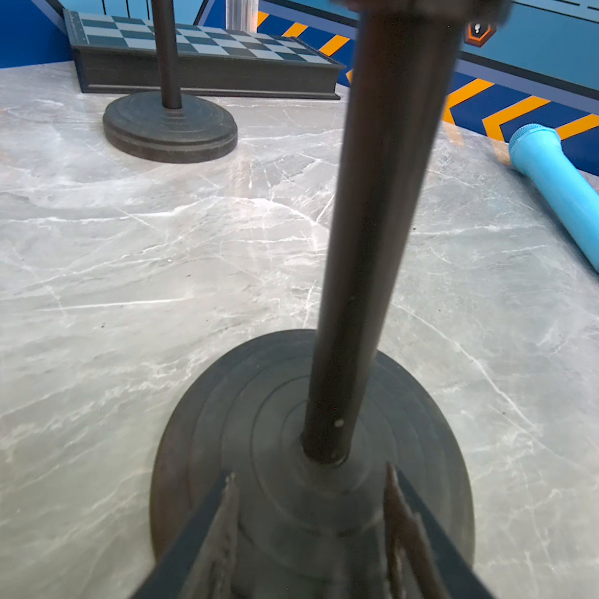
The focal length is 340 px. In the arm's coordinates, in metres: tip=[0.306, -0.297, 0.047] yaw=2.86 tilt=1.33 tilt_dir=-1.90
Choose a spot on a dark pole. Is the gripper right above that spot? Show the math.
Dark pole: pixel (389, 113)
Spot straight below the gripper: (308, 493)
Offset right in the image ≈ -0.004 m
Offset up in the image ≈ 0.014 m
Image right, in the arm's axes = (cos(yaw), sin(yaw)) = (cos(2.86), sin(2.86)) = (-0.961, 0.278)
Image up, in the arm's axes = (-sin(yaw), cos(yaw)) = (-0.278, -0.961)
Move = offset right · image right + offset up · image up = -0.004 · (-0.961, 0.278) + 0.014 · (-0.278, -0.961) = (0.000, -0.015) m
Target = tip + move = (0.306, -0.297) + (0.000, -0.015) = (0.306, -0.312) m
Distance to move = √(0.000² + (-0.015)²) = 0.015 m
Lined up (within 0.02 m)? 0.015 < 0.02, so yes
